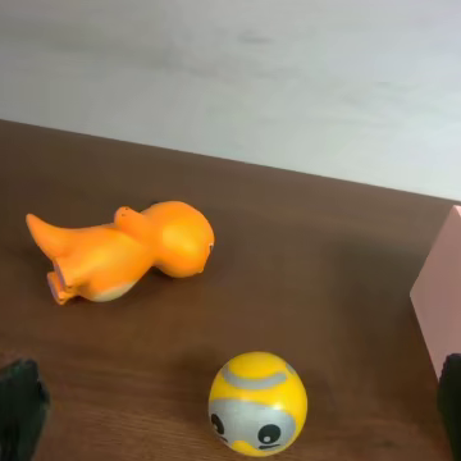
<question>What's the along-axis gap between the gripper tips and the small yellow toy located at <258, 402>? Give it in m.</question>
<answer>0.087 meters.</answer>
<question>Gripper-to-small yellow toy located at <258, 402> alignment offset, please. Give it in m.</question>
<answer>0.007 meters right; 0.107 meters down.</answer>
